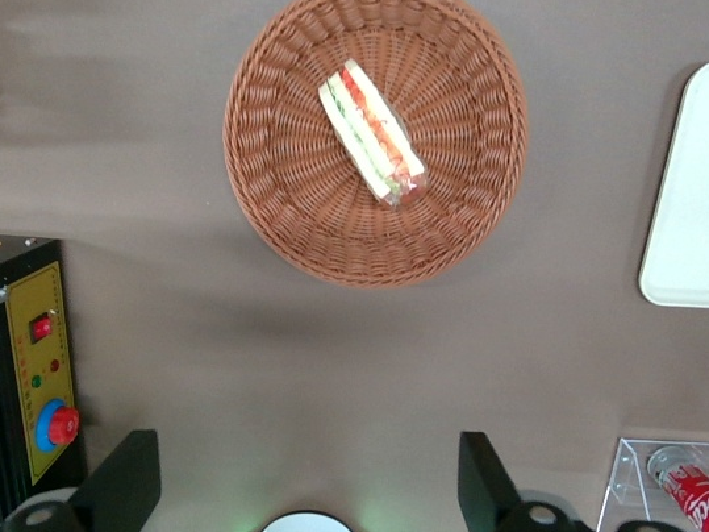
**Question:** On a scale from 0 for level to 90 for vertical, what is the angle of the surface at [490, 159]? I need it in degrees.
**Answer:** ~60°

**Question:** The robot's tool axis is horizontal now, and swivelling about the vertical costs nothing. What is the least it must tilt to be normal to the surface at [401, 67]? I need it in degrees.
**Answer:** ~88°

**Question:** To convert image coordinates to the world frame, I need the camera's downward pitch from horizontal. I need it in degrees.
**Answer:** ~74°

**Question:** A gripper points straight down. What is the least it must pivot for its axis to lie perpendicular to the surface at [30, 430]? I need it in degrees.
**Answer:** ~89°

